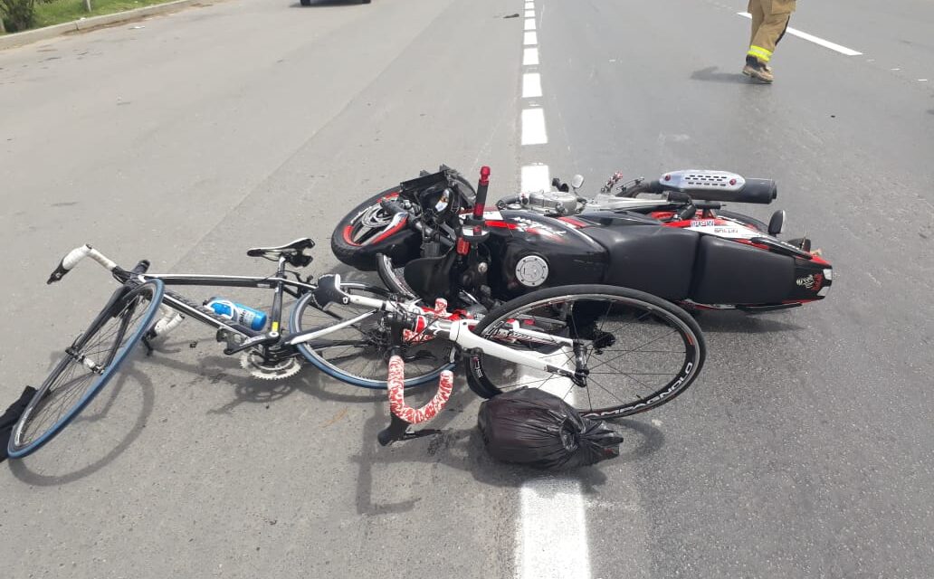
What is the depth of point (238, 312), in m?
3.197
